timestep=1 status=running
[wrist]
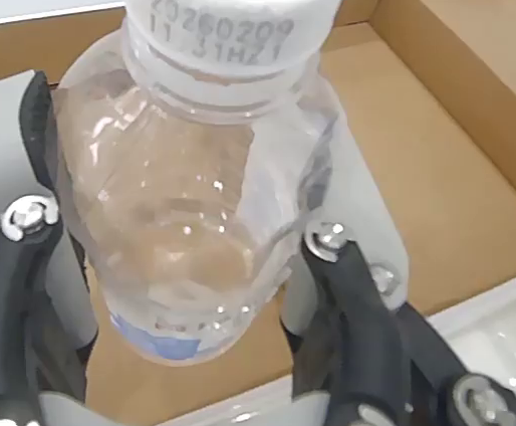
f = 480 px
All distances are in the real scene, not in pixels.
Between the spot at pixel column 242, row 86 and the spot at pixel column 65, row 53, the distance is 36 cm.
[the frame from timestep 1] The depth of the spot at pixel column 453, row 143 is 48 cm.
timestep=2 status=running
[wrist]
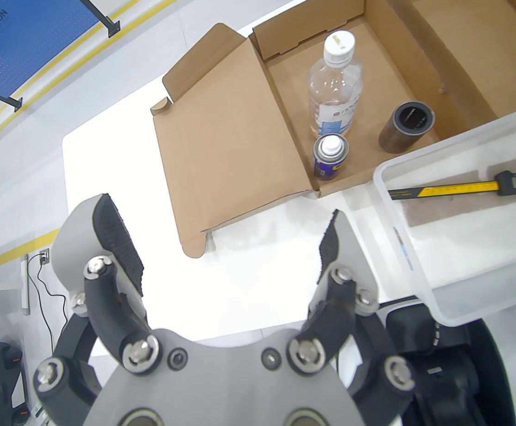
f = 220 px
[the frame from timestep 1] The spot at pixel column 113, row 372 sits 32 cm from the camera.
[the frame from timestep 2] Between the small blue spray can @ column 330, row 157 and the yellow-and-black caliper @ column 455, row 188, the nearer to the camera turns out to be the small blue spray can.
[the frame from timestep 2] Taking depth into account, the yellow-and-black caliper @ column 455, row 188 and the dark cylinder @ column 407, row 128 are 12 cm apart.
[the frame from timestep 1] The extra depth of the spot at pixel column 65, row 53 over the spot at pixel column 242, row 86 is 30 cm.
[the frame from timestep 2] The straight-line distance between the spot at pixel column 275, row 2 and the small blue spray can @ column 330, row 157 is 172 cm.
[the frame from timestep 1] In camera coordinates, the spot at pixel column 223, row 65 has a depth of 7 cm.
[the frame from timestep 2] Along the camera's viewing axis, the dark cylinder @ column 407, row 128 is 33 cm out.
